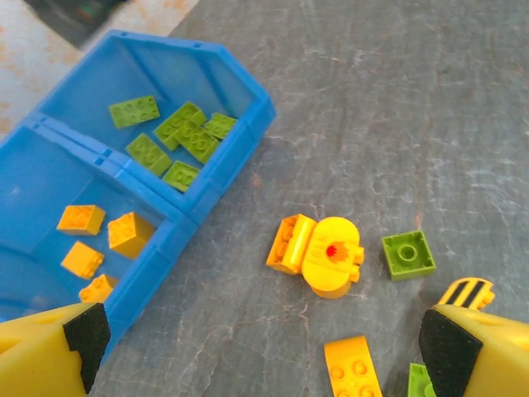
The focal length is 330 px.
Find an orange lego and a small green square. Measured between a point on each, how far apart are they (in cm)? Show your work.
Orange lego: at (83, 260), depth ≈ 36.5 cm
Small green square: at (407, 250), depth ≈ 25.8 cm
Gap across the image ≈ 31.8 cm
Depth gap = 36.5 - 25.8 = 10.7 cm
Total distance = sqrt(gap across the image^2 + depth gap^2) = sqrt(31.8^2 + 10.7^2) = 33.6 cm
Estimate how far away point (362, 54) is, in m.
0.405
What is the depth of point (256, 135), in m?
0.350
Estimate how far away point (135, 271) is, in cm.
28.8
